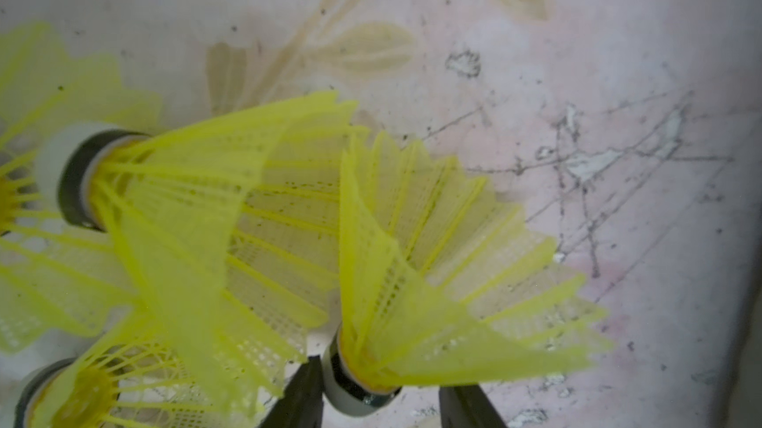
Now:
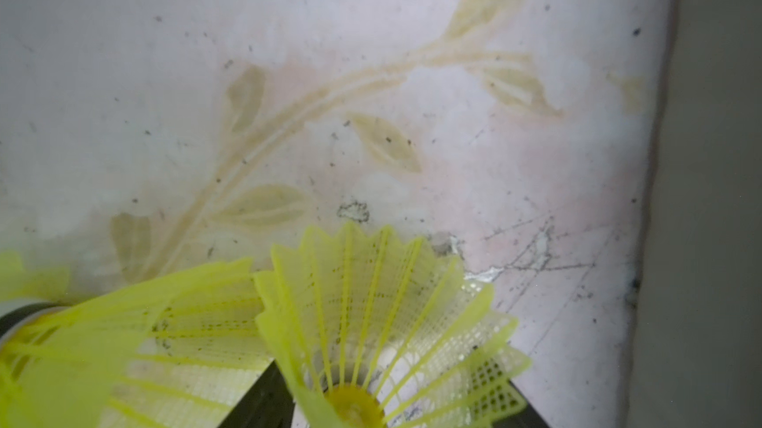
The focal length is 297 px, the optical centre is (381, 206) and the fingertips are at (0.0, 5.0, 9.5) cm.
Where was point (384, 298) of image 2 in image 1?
[481, 174]
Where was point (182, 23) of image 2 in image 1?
out of view
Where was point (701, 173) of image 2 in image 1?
out of view
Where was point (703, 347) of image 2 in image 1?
out of view
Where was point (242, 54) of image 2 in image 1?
out of view
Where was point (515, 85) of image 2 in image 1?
out of view
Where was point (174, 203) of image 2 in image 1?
[274, 35]
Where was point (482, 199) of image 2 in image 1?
[612, 61]
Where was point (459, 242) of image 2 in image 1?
[576, 113]
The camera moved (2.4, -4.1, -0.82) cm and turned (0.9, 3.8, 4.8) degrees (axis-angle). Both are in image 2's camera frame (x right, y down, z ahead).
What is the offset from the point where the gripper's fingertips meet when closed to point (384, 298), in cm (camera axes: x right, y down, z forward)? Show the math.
Match in image 1: (481, 174)
Lens distortion: small
With the camera's turn undone = (481, 174) rotated by (-0.9, -3.8, -4.8) degrees = (457, 172)
Disparity in y = 172 - 298 = -126 px
Pixels from centre = 172 - 206 = -34 px
Depth = (focal length * move down - pixels from centre * move ahead) / disparity = (297 * (-4.1) - (-34) * (-0.82)) / (-126) = (-1217.7 - 27.88) / (-126) = -1245.58 / (-126) = 9.9 cm
Right of the camera: about 0.1 cm
Down from the camera: about 2.9 cm
From the fingertips = (right, down, depth) - fingertips = (0.1, 2.9, 9.9) - (0.0, 5.0, 9.5) = (0.1, -2.1, 0.4) cm
Between the fingers? maybe
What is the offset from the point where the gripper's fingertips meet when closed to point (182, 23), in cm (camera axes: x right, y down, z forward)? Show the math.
Match in image 1: out of view, so can't triangulate
Estimated depth: about 8.0 cm
Right of the camera: about -5.4 cm
Down from the camera: about -4.7 cm
From the fingertips = (right, down, depth) - fingertips = (-5.4, -4.7, 8.0) - (0.0, 5.0, 9.5) = (-5.4, -9.7, -1.5) cm
Between the fingers? no
